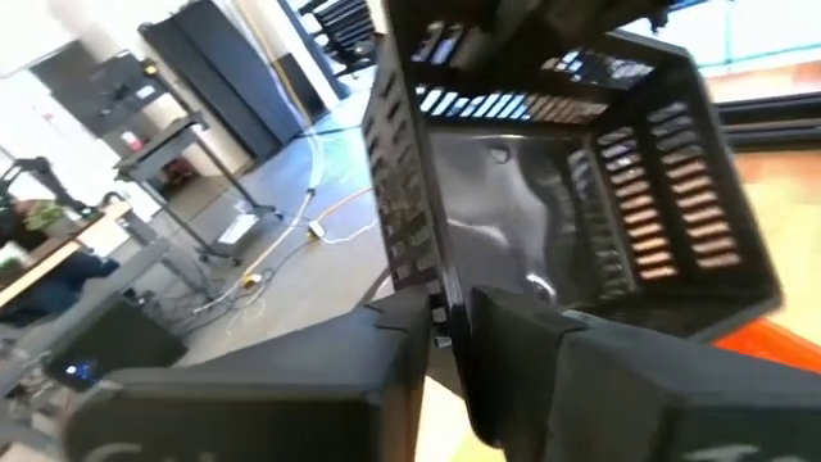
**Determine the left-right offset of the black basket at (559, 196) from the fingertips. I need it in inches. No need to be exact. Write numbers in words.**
Right: three inches

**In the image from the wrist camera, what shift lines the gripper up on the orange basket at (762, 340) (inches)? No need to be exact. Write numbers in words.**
Right: eight inches; down: four inches

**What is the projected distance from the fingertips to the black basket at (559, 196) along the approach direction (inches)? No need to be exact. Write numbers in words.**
Five inches

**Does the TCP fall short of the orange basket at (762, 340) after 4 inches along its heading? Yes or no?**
Yes

